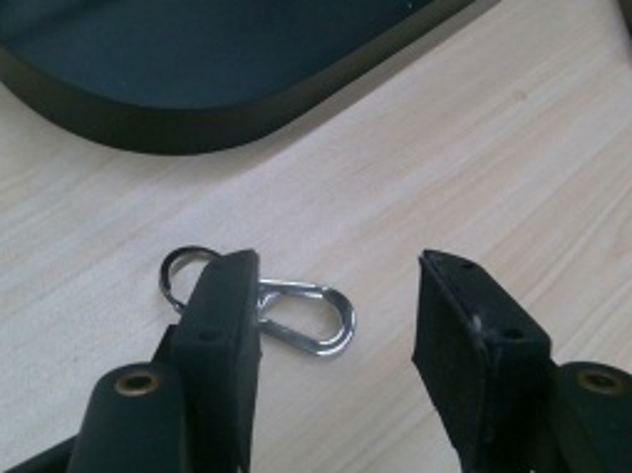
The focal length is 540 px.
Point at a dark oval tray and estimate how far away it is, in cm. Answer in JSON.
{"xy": [172, 55], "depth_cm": 21.0}
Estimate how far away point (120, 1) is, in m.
0.21
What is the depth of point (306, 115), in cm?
21.4
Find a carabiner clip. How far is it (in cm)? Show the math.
Position in the image: (328, 347)
Endpoints: (302, 351), (309, 284)
Apparent size = √((309 − 302)² + (351 − 284)²) = 67 px
Physical size ≈ 2.3 cm
Distance = focal length × physical size / apparent size = 540 × 2.3 / 67 = 18.5 cm
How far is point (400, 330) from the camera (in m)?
0.19
